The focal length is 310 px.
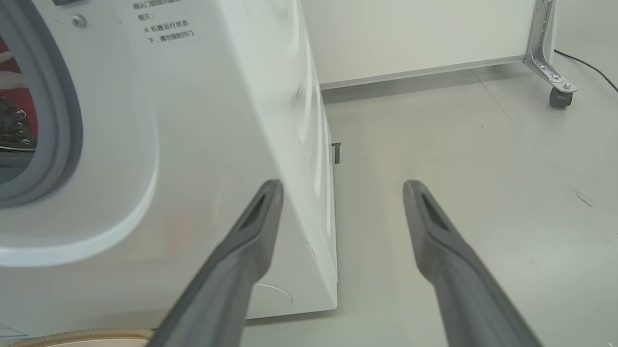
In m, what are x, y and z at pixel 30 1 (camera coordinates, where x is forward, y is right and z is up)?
(0.196, -0.172, 0.107)

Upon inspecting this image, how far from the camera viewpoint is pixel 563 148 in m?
0.585

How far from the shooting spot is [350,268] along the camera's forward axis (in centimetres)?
50.0

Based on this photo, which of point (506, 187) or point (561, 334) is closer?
point (561, 334)

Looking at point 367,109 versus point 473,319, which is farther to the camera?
point 367,109

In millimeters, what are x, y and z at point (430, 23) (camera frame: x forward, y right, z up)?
(745, 299, 370)

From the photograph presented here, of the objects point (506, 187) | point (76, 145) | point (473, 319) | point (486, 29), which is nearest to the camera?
point (473, 319)

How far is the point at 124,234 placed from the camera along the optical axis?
0.310m

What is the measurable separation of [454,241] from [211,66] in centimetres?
18.1

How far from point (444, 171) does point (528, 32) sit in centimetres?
46.2

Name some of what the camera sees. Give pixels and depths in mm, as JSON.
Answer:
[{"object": "washing machine", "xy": [212, 124], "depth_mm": 229}]

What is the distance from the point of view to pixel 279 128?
26.8 cm

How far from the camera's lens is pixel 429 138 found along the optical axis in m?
0.715

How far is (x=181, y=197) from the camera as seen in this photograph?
0.277 meters

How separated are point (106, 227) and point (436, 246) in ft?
1.136

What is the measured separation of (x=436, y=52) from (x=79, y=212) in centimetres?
81.5

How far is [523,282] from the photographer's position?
408mm

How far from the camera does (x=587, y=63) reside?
31.76 inches
